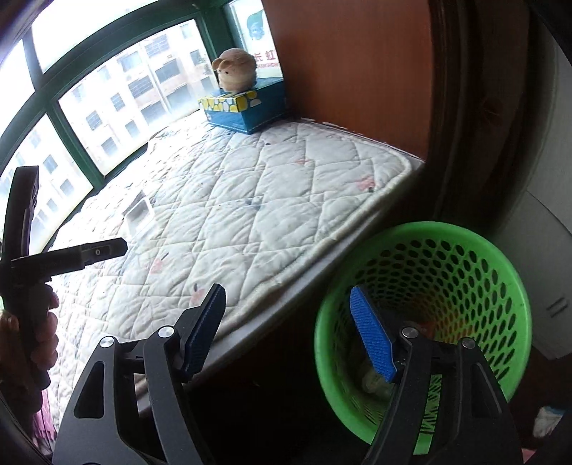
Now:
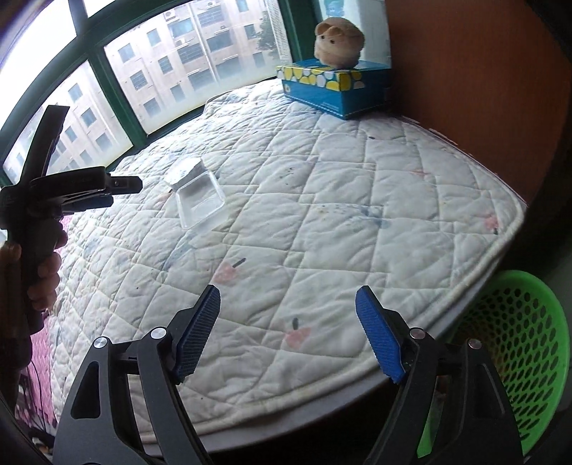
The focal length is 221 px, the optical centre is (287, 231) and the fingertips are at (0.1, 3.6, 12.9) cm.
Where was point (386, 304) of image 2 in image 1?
[256, 264]
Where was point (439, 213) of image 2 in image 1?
[311, 189]
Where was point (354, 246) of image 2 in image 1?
[236, 227]
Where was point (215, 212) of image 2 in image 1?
[150, 226]
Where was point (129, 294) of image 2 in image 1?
[98, 299]
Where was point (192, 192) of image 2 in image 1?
[137, 216]
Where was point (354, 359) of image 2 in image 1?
[235, 307]
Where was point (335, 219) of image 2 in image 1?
[225, 212]
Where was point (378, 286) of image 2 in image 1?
[252, 252]
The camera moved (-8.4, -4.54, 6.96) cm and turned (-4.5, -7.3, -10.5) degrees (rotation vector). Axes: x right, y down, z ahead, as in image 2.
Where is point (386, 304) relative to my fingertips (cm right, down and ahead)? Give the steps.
In image 1: (256, 264)
Lens distortion: too large to triangulate
Depth ≈ 15.3 cm
Right of the camera ≈ 7.7 cm
Down from the camera ≈ 5.8 cm
Offset = (right, down, depth) - fingertips = (7.7, 5.8, 15.3) - (0.1, 3.6, 12.9) = (7.6, 2.2, 2.4) cm
Is that point where the fingertips would close? no
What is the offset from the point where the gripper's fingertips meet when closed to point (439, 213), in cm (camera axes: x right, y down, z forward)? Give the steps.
In image 1: (311, 189)
Lens distortion: too large to triangulate
Depth ≈ 18.9 cm
Right of the camera ≈ 15.7 cm
Down from the camera ≈ -1.8 cm
Offset = (right, down, depth) - fingertips = (15.7, -1.8, 18.9) - (0.1, 3.6, 12.9) = (15.6, -5.4, 6.0) cm
Is that point where the fingertips would close? no
